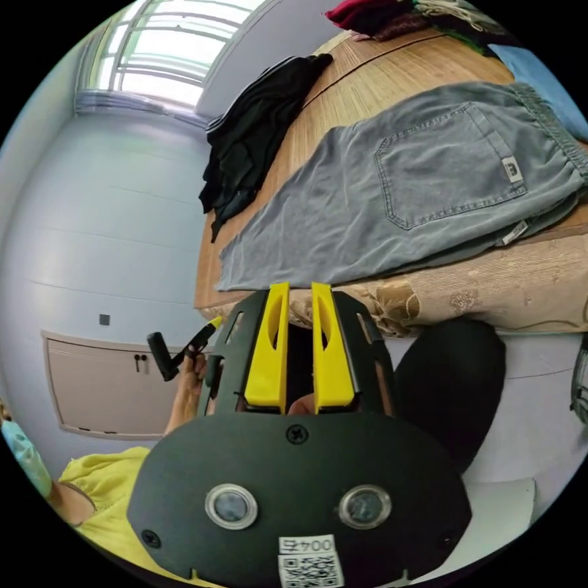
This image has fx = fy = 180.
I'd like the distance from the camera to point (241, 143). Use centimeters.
60.2 cm, roughly.
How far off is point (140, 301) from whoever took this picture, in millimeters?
Close to 1315 mm.
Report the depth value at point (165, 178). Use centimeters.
I'd estimate 137.0 cm.
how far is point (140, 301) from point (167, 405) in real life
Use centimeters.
104.0 cm or so.
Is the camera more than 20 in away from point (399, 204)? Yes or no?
no
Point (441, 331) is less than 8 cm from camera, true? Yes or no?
no
